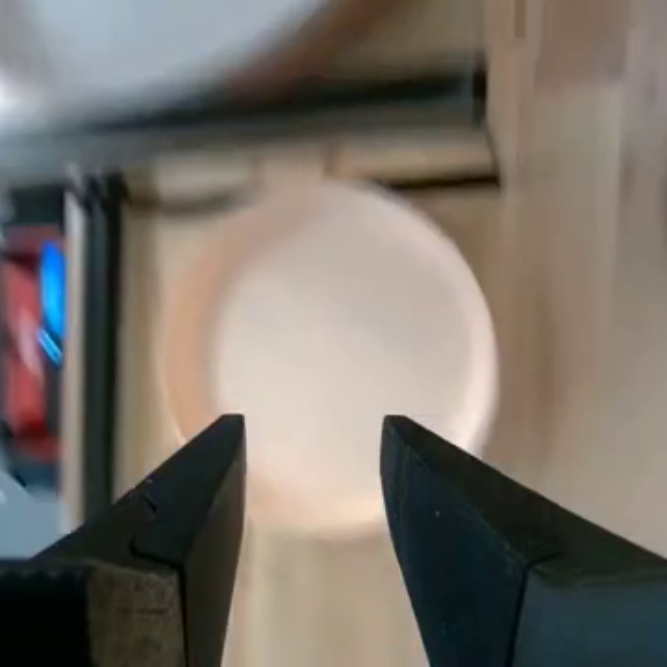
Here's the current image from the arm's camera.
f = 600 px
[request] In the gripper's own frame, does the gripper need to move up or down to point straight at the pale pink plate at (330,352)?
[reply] Down.
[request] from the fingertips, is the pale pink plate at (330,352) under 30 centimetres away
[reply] Yes.
